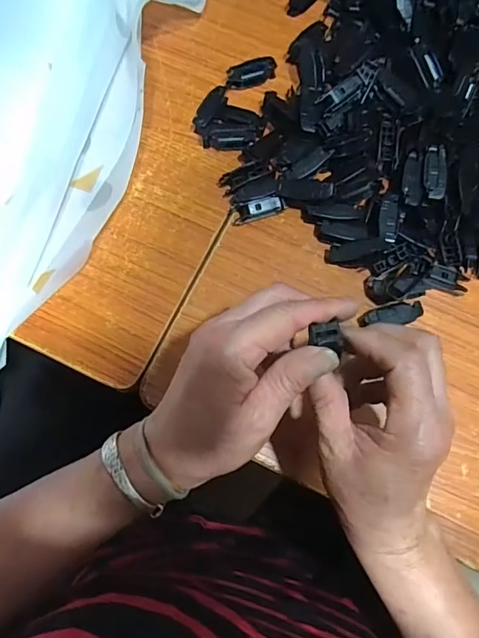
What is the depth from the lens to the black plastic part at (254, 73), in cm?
44.3
